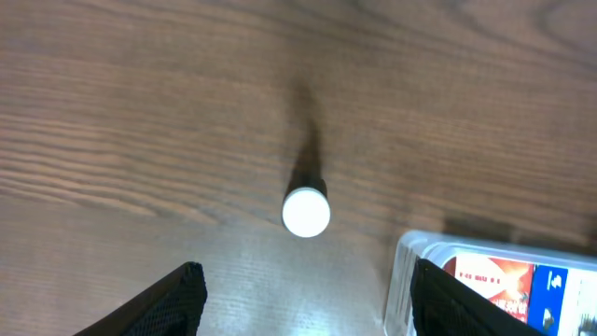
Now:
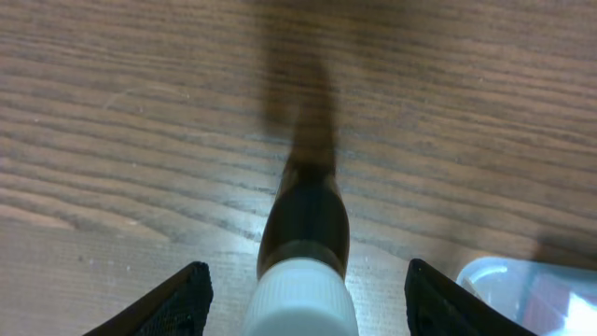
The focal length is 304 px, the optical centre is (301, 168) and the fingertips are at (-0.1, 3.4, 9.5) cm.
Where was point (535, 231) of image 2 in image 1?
[441, 215]
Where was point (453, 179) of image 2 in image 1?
[390, 183]
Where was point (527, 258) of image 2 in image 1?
[439, 232]
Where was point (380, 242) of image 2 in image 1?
[349, 223]
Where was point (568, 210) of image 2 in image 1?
[458, 201]
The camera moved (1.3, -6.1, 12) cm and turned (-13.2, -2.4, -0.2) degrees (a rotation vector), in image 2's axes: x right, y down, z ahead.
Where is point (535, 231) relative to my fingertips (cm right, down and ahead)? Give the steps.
In image 1: (441, 215)
Lens distortion: small
Corrected for the turn = (441, 215) rotated by (13.2, 2.4, 0.2) degrees = (455, 145)
Parallax in y = 145 - 231 = -86 px
Pixels from centre = 145 - 168 = -23 px
Depth = (focal length * move down - pixels from centre * move ahead) / parallax = (304 * (-6.1) - (-23) * 12) / (-86) = (-1854.4 - (-276)) / (-86) = -1578.4 / (-86) = 18.4 cm
Right of the camera: about 14.4 cm
Down from the camera: about 3.8 cm
From the fingertips = (right, down, depth) - fingertips = (14.4, 3.8, 18.4) - (-0.1, 3.4, 9.5) = (14.5, 0.4, 8.9) cm
Is that point where the fingertips would close? no
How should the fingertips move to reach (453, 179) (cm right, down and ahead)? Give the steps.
In image 1: (390, 183)
Lens distortion: small
Corrected for the turn = (390, 183) rotated by (13.2, 2.4, 0.2) degrees = (406, 112)
Parallax in y = 112 - 179 = -67 px
Pixels from centre = 112 - 168 = -56 px
Depth = (focal length * move down - pixels from centre * move ahead) / parallax = (304 * (-6.1) - (-56) * 12) / (-67) = (-1854.4 - (-672)) / (-67) = -1182.4 / (-67) = 17.6 cm
Right of the camera = (x - centre x) * depth / focal length = (453 - 301) * 17.6 / 304 = 8.8 cm
Down from the camera = (y - centre y) * depth / focal length = (179 - 168) * 17.6 / 304 = 0.6 cm
From the fingertips = (right, down, depth) - fingertips = (8.8, 0.6, 17.6) - (-0.1, 3.4, 9.5) = (8.9, -2.8, 8.1) cm
Is that point where the fingertips would close? no
